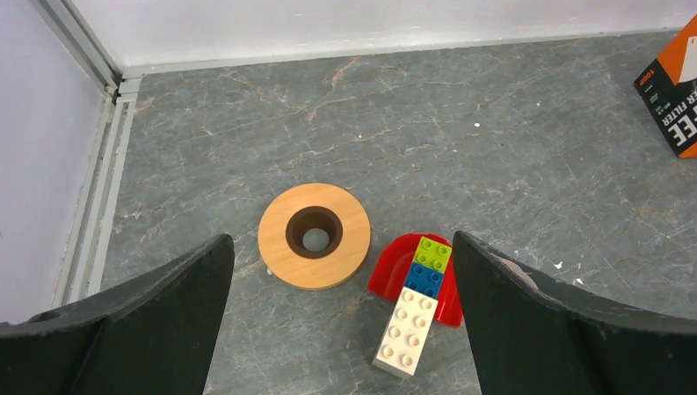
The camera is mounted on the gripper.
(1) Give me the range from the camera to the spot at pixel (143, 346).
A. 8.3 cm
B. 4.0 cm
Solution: A
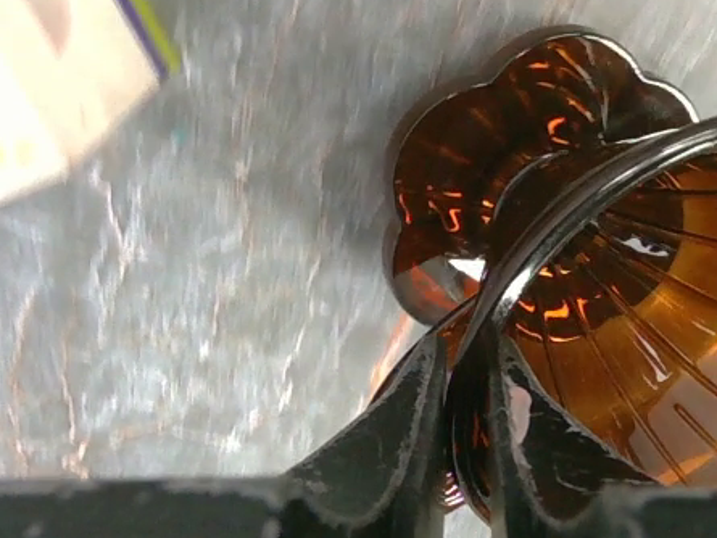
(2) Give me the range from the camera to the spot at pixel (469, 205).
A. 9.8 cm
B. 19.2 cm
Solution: B
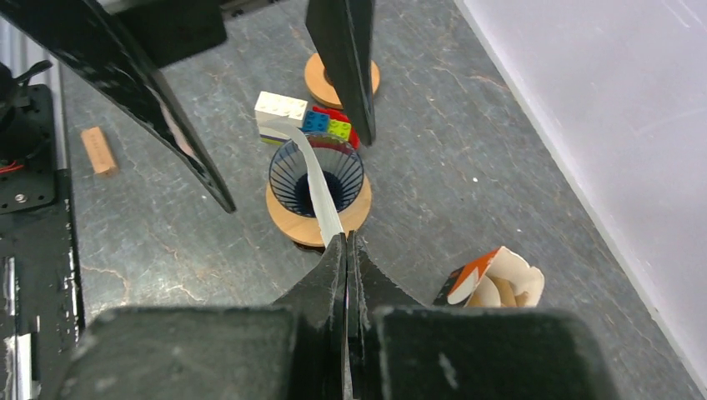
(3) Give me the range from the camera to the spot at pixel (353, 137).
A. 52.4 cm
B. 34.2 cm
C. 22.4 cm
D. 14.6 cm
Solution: A
